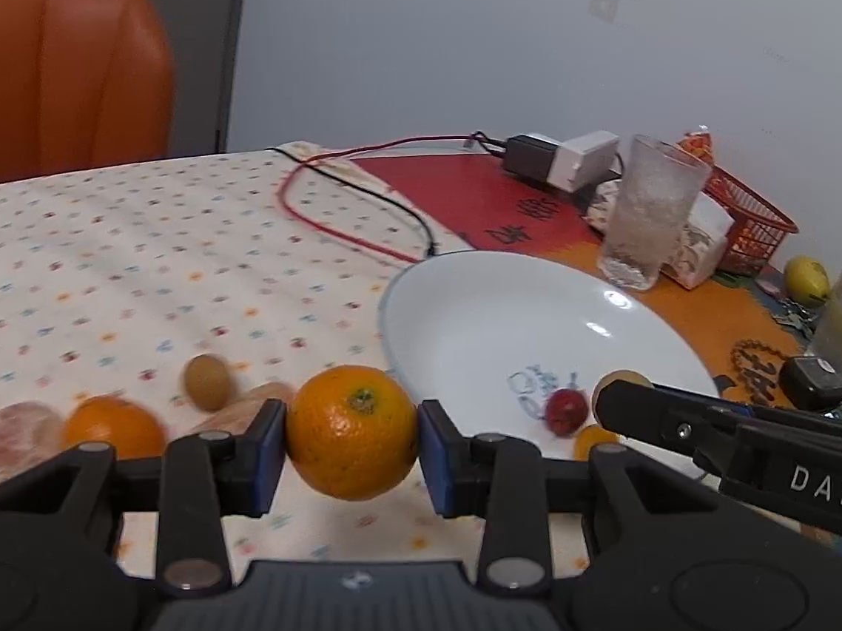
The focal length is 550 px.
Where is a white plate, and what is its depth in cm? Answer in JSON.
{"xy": [482, 333], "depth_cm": 33.8}
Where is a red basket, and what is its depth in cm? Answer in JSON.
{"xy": [758, 230], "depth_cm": 51.3}
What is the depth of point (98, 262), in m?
0.340
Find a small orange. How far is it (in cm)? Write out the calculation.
Location: (351, 420)
Endpoints: (351, 365), (351, 500)
Size in the image = 500 − 365 = 135 px
True size ≈ 3.5 cm
Distance = focal length × true size ÷ size in the image = 550 × 3.5 ÷ 135 = 14.3 cm
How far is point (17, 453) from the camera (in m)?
0.189
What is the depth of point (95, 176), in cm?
45.8
